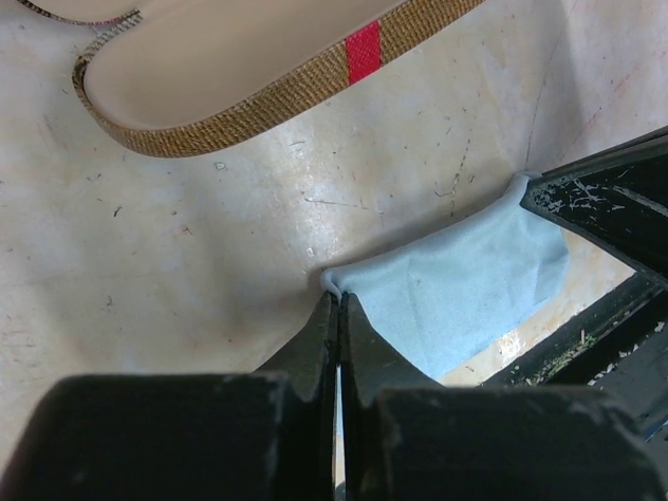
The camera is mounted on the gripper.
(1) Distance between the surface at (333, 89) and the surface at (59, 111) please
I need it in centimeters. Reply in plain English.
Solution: Taking depth into account, the surface at (333, 89) and the surface at (59, 111) are 7.7 centimeters apart.
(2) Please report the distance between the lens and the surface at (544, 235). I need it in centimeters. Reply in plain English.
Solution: The range from the camera to the surface at (544, 235) is 18.9 centimeters.
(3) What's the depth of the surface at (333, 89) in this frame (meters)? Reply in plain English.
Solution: The surface at (333, 89) appears at a camera distance of 0.090 meters.
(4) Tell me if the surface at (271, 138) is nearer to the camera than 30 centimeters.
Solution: Yes
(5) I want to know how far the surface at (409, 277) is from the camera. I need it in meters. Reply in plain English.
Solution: The surface at (409, 277) has a depth from the camera of 0.163 meters.
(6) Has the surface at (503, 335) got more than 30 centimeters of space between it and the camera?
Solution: No
